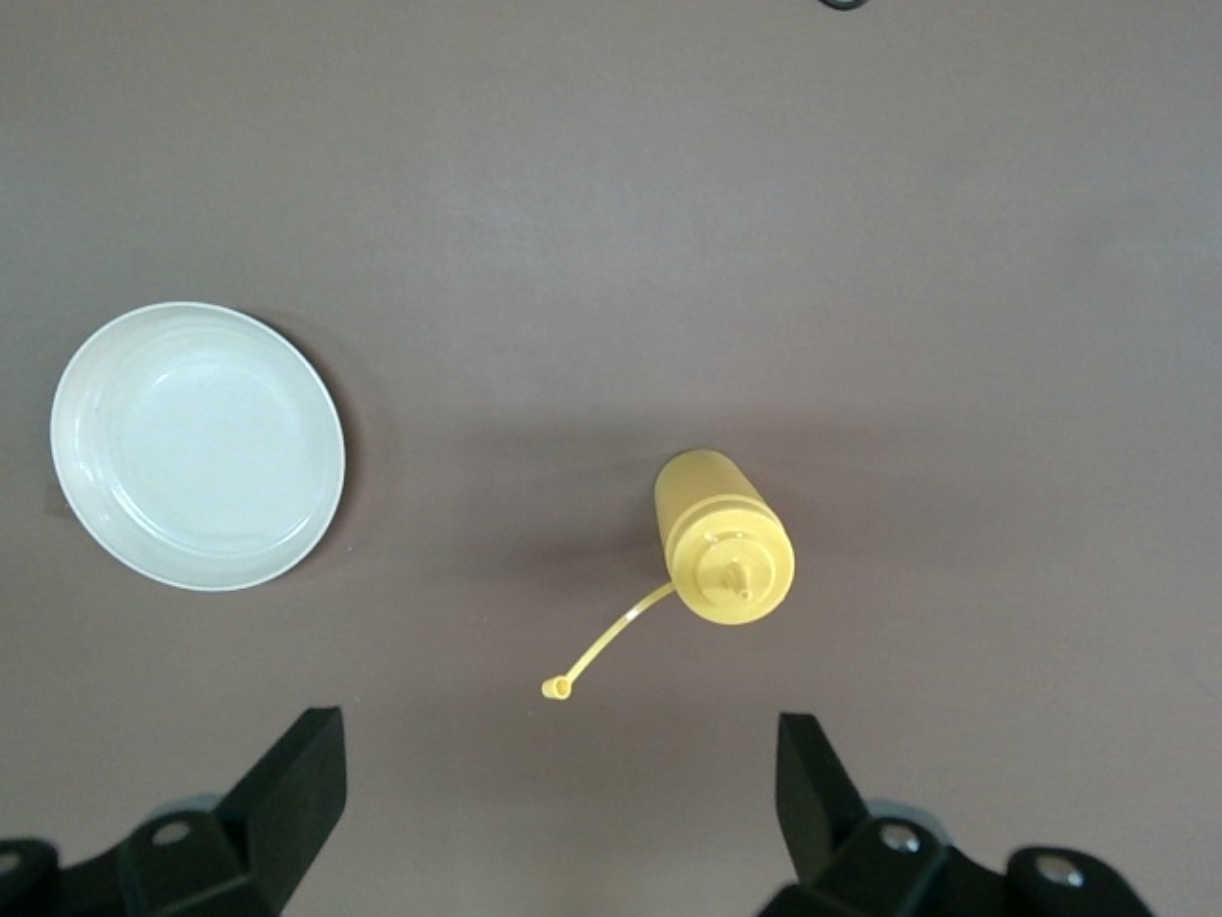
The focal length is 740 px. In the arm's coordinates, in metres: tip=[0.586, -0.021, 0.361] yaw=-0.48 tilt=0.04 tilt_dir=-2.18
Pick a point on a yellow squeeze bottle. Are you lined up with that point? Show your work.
Yellow squeeze bottle: pixel (728, 545)
Spot straight below the gripper: (597, 466)
Error right in the image ≈ 0.067 m
Error up in the image ≈ -0.011 m
Image right, in the arm's axes = (cos(yaw), sin(yaw)) = (cos(-0.48), sin(-0.48)) = (0.887, -0.462)
Image up, in the arm's axes = (-sin(yaw), cos(yaw)) = (0.462, 0.887)
Move = error right × image right + error up × image up = 0.067 × (0.887, -0.462) + (-0.011) × (0.462, 0.887) = (0.054, -0.041) m
New position = tip + move = (0.586, -0.021) + (0.054, -0.041) = (0.640, -0.062) m
Distance to move = √(0.054² + (-0.041)²) = 0.068 m
Lined up (within 0.02 m)? 0.068 ≥ 0.02, so no
